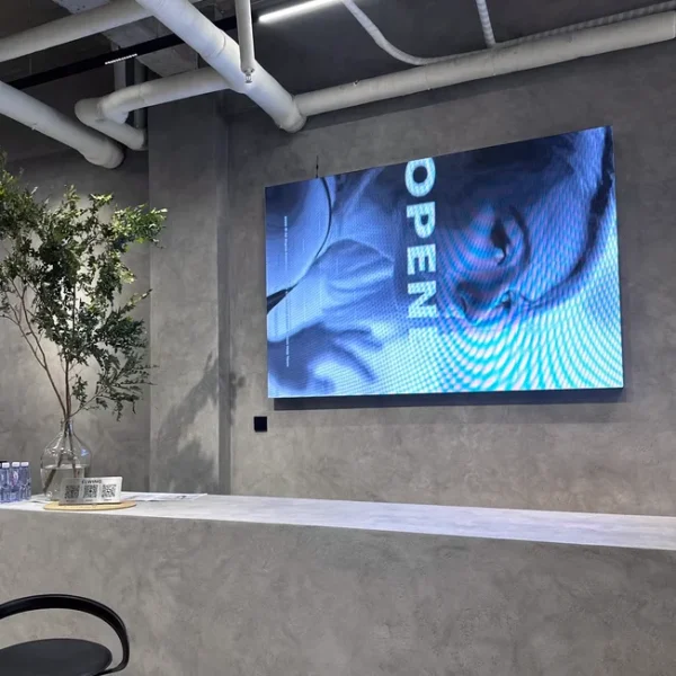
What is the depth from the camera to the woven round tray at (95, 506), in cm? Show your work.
Edge pixels: (43, 507), (136, 505)
Actual span across the view ≈ 38.0 cm
Apparent span = √((136 − 43)² + (507 − 505)²) = 93 px
Focal length ≈ 770 px
Distance = focal length × actual span ÷ apparent span = 770 × 38.0 ÷ 93 = 314.6 cm
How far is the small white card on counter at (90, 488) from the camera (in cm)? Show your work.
Edge pixels: (60, 492), (121, 490)
Actual span across the view ≈ 25.3 cm
Apparent span = √((121 − 60)² + (492 − 490)²) = 61 px
Distance = focal length × actual span ÷ apparent span = 770 × 25.3 ÷ 61 = 319.4 cm
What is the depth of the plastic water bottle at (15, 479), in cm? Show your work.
Edge pixels: (15, 461), (14, 501)
Actual span across the view ≈ 18.3 cm
Apparent span = √((15 − 14)² + (501 − 461)²) = 40 px
Distance = focal length × actual span ÷ apparent span = 770 × 18.3 ÷ 40 = 352.3 cm
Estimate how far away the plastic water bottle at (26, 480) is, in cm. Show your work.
Edge pixels: (26, 461), (25, 499)
Actual span across the view ≈ 17.9 cm
Apparent span = √((26 − 25)² + (499 − 461)²) = 38 px
Distance = focal length × actual span ÷ apparent span = 770 × 17.9 ÷ 38 = 362.7 cm
